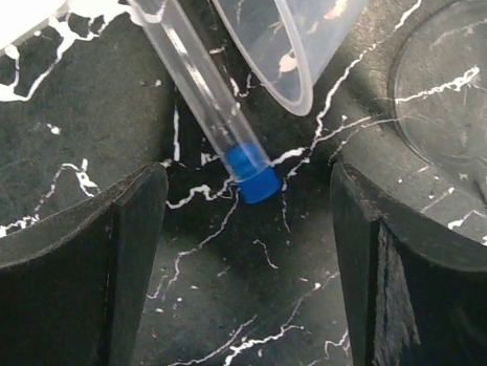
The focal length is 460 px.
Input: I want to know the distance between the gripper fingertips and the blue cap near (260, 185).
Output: Approximately 0.006 metres.
